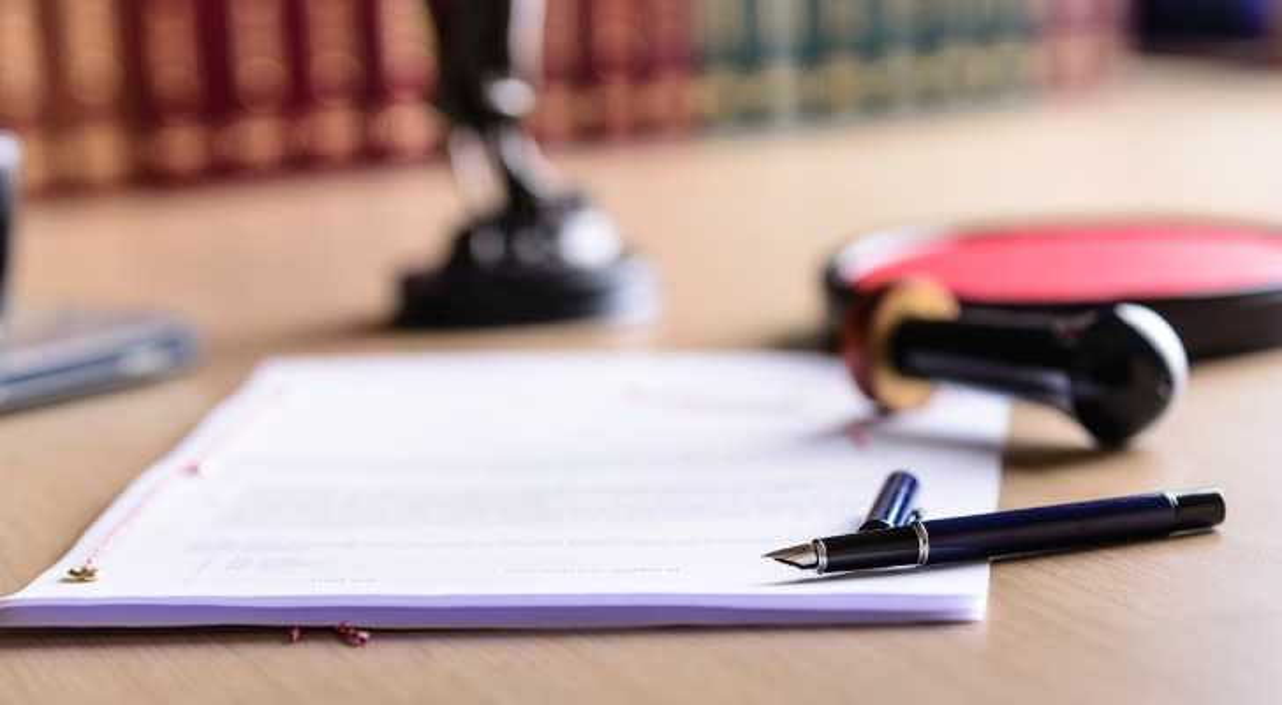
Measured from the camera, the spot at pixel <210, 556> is 667 mm away.
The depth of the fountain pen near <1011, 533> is 648 mm.
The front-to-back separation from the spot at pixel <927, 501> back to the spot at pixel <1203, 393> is 107 mm.
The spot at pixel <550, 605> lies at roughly 626 mm from the camera.
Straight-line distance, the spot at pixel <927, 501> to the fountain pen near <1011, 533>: 51 mm.
